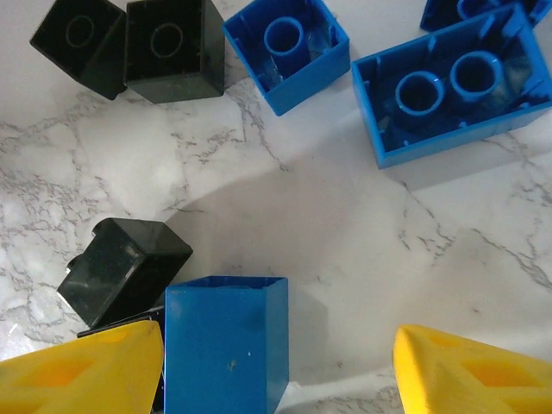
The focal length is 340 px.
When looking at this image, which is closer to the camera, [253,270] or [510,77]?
[510,77]

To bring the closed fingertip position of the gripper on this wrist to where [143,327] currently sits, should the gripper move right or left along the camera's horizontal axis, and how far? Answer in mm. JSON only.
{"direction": "left", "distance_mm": 34}

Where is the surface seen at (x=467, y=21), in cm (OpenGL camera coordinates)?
(5.4, 5.3, -9.5)

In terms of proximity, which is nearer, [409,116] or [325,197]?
[409,116]

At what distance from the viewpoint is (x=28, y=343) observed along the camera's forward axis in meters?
0.15

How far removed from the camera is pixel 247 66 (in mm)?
111

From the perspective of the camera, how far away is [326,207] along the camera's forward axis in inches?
4.89

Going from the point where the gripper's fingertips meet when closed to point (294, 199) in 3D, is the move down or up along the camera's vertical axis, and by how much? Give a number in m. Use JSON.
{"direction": "up", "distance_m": 0.040}

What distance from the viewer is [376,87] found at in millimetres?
113

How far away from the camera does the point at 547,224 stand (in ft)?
0.35

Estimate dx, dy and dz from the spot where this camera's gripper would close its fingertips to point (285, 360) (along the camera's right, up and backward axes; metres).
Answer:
(0.003, -0.016, -0.024)

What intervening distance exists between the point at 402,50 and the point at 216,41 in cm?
6.6

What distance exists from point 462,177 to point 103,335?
0.384ft

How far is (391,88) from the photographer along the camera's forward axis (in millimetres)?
112

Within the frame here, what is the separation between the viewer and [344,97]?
0.412ft

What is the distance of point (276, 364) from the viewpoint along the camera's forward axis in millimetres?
104

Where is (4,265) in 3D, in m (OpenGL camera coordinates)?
(-0.126, -0.026, -0.157)

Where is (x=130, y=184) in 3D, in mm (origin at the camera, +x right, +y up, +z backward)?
(-62, 11, -145)

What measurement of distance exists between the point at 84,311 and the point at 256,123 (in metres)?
0.09

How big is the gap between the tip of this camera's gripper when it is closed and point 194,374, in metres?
0.03

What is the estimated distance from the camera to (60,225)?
0.15m

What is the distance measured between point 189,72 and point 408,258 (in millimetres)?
98

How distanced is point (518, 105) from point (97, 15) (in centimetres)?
14.8

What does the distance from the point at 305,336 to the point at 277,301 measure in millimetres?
24
